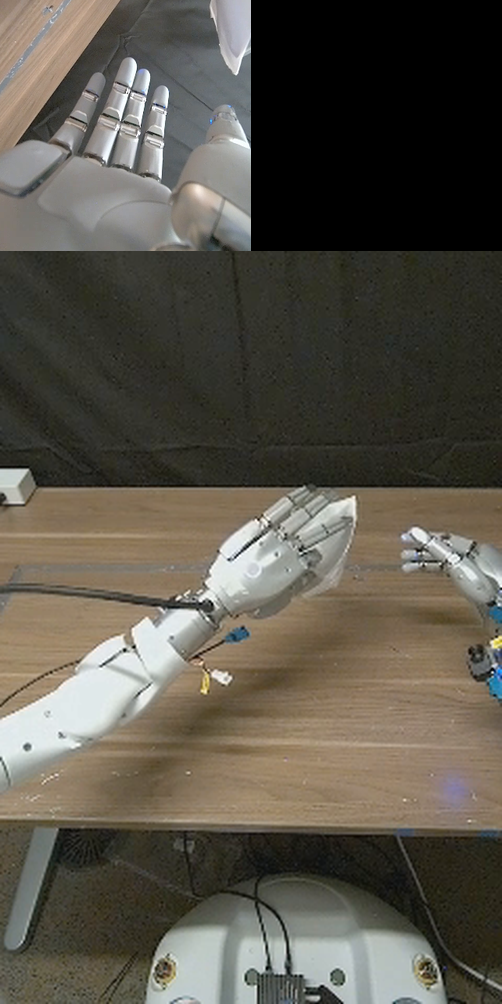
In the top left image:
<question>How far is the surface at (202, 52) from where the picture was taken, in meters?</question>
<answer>0.657</answer>
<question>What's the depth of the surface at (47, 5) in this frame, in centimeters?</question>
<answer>26.8</answer>
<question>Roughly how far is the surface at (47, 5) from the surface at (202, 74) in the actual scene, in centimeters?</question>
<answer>57.0</answer>
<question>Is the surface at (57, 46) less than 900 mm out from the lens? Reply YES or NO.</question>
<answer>YES</answer>
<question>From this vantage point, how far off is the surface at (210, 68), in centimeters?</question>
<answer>66.2</answer>
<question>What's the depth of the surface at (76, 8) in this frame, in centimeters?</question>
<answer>35.7</answer>
